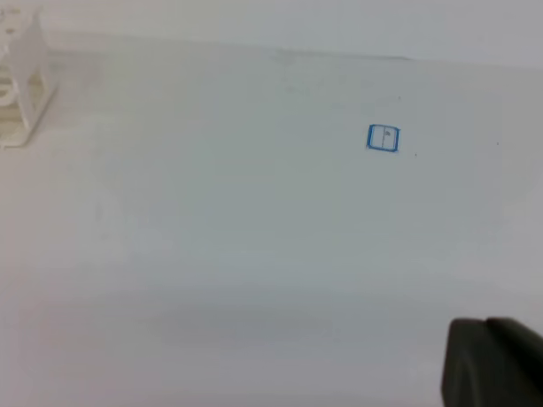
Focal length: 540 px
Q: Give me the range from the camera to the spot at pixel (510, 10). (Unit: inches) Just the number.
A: 16.9
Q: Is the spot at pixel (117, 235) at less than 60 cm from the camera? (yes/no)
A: Yes
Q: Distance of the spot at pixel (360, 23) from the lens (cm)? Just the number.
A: 43.8
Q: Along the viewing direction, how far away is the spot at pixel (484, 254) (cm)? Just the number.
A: 29.6
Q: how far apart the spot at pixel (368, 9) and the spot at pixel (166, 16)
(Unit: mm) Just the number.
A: 159
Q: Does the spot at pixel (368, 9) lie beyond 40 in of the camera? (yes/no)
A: No
